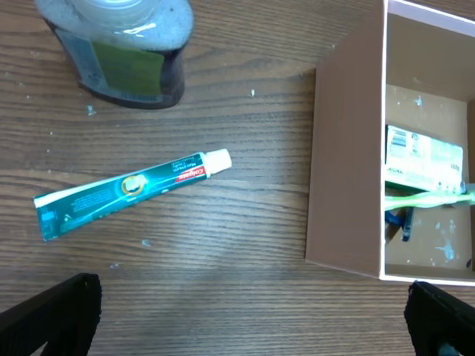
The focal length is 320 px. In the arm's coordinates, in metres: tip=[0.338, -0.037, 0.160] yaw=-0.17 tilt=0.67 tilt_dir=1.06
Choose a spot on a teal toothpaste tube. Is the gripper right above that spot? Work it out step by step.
Teal toothpaste tube: at (73, 207)
Going straight down, the gripper lands at: (194, 255)
Gap right in the image ≈ -0.089 m
Gap up in the image ≈ 0.035 m
Image right, in the arm's axes = (cos(yaw), sin(yaw)) = (cos(-0.17), sin(-0.17)) = (0.986, -0.169)
Image up, in the arm's axes = (-sin(yaw), cos(yaw)) = (0.169, 0.986)
Move = gap right × image right + gap up × image up = -0.089 × (0.986, -0.169) + 0.035 × (0.169, 0.986) = (-0.082, 0.050) m
Target = tip + move = (0.338, -0.037) + (-0.082, 0.050) = (0.256, 0.013) m
Distance to move = √((-0.082)² + 0.050²) = 0.096 m
Lined up (within 0.02 m)? 0.096 ≥ 0.02, so no
